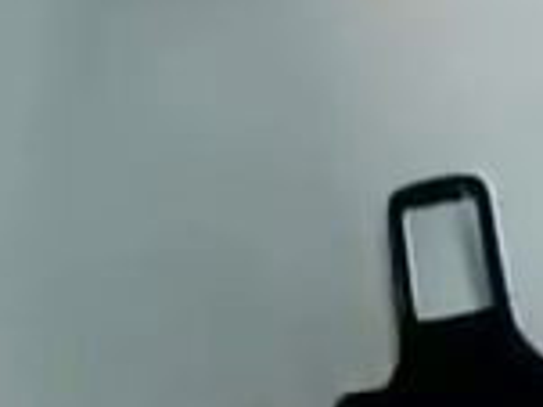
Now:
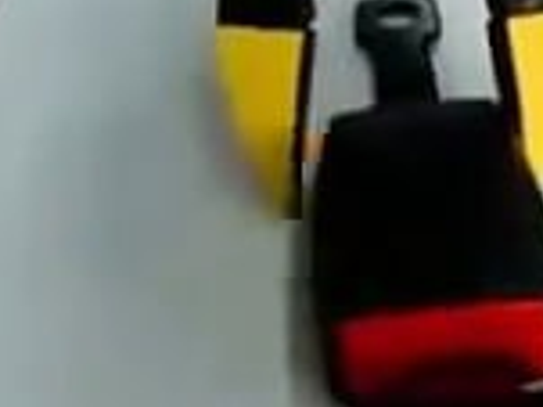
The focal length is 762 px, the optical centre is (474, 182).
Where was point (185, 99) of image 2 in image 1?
out of view
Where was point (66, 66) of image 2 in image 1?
out of view
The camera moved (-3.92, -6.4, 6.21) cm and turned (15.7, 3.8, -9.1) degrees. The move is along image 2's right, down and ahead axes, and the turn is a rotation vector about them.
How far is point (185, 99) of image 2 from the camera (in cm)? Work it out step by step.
Match in image 1: out of view, so can't triangulate
Depth ≈ 23.0 cm
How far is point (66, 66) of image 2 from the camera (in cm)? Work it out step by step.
Match in image 1: out of view, so can't triangulate
Depth ≈ 24.4 cm
